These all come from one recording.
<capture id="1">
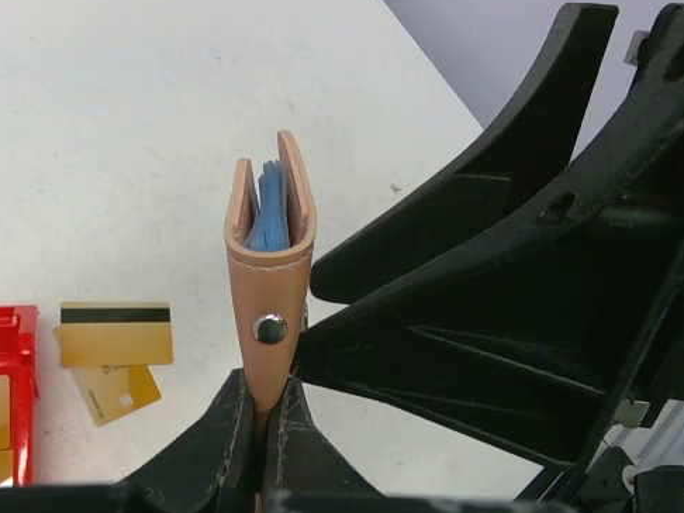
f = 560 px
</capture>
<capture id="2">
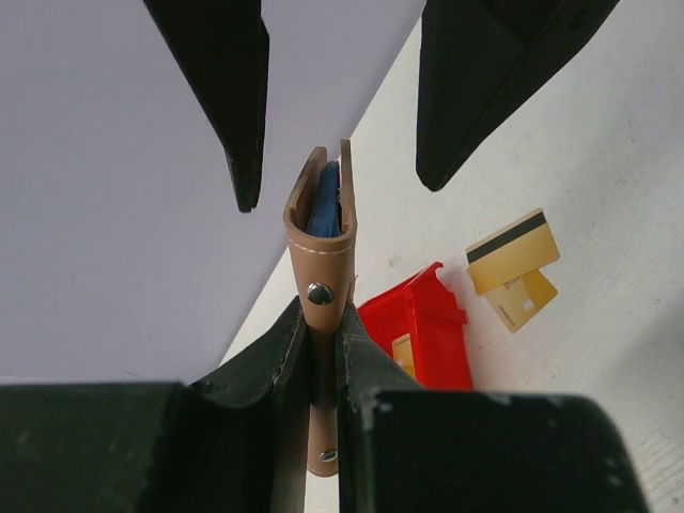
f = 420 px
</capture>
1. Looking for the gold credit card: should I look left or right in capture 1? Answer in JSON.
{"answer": "left"}
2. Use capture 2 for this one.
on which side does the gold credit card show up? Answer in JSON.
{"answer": "right"}
